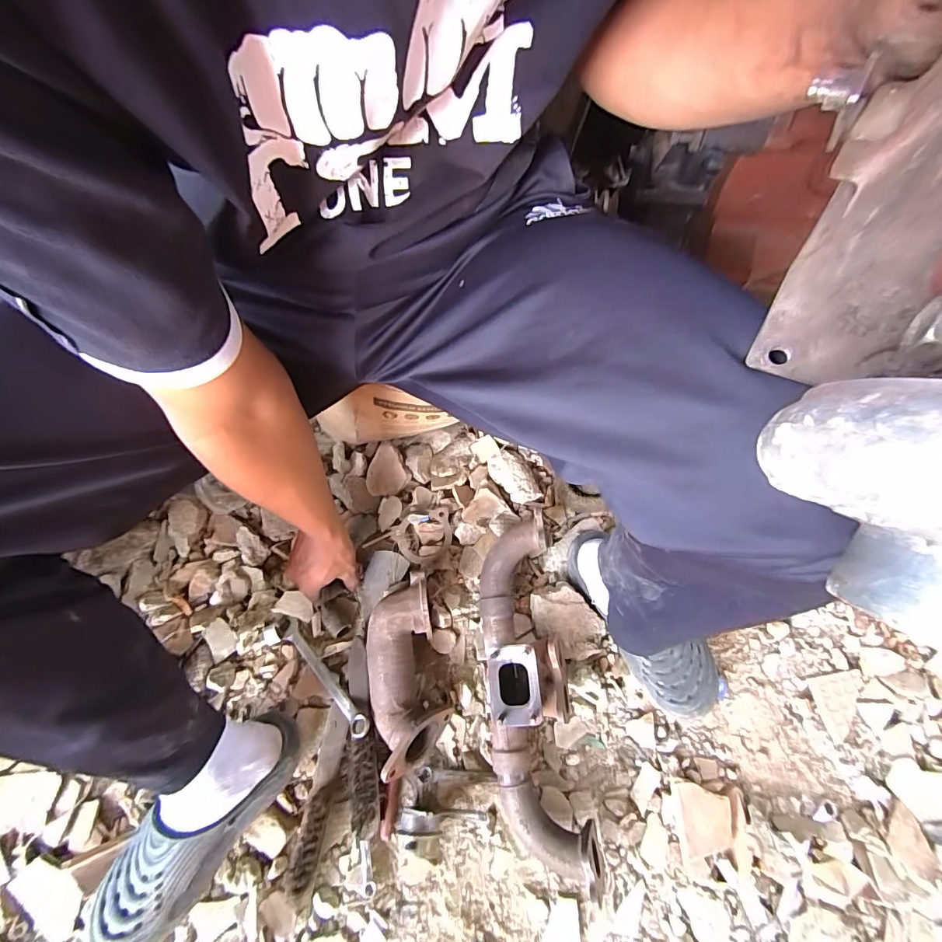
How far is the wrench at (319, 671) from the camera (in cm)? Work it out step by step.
Edges: (283, 620), (366, 735)
True size across the line of sight ~ 20.3 cm
Size in pixels = sqrt((366 - 283)**2 + (735 - 620)**2) = 142 px
Focal length ~ 440 px
Distance from the camera = focal length * true size / size in pixels = 440 * 20.3 / 142 = 62.9 cm
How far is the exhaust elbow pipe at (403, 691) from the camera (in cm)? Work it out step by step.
Edges: (421, 573), (387, 783)
True size across the line of sight ~ 29.0 cm
Size in pixels = sqrt((421 - 387)**2 + (783 - 573)**2) = 213 px
Distance from the camera = focal length * true size / size in pixels = 440 * 29.0 / 213 = 59.9 cm
